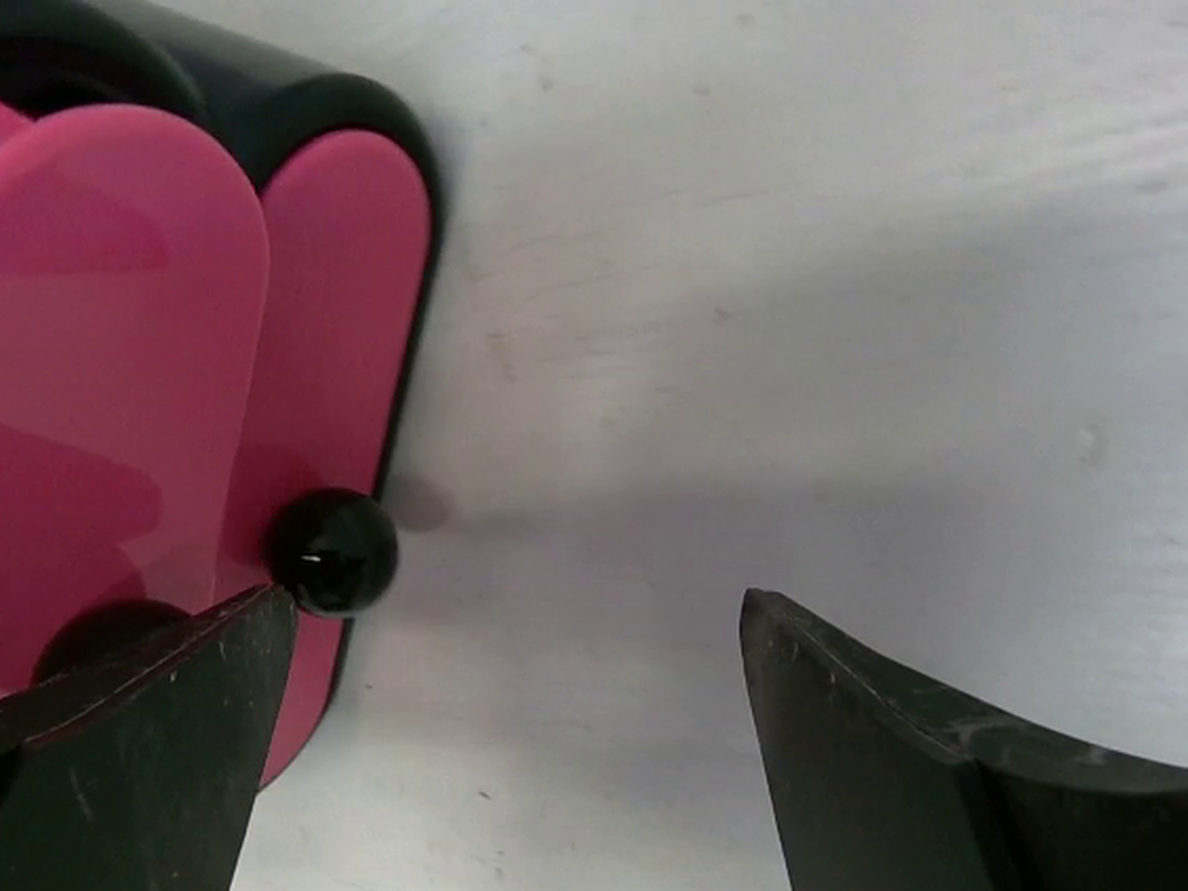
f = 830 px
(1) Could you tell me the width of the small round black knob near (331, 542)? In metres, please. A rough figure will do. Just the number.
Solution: 0.03
